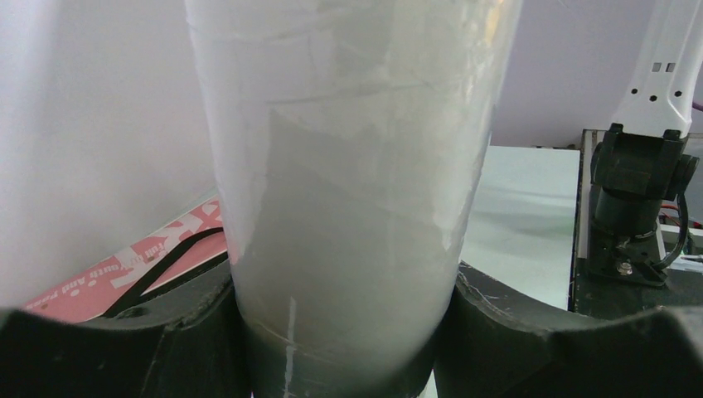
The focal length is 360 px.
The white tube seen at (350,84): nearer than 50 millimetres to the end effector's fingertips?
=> nope
